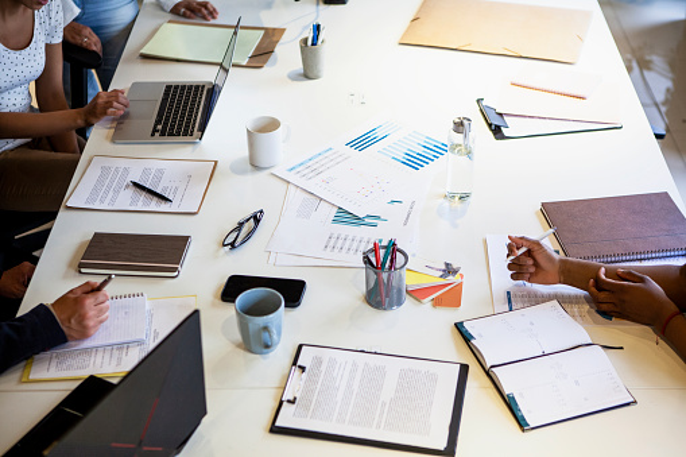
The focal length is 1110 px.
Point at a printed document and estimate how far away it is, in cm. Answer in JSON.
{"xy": [371, 397], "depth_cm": 186.8}
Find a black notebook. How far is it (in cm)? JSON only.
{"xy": [545, 364], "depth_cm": 190.6}
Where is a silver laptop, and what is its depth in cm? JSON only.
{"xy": [173, 107], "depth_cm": 255.8}
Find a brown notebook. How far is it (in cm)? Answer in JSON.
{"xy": [135, 254], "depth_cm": 213.1}
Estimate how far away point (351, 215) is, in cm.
224.0
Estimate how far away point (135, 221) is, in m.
2.229
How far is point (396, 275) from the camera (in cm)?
199.6
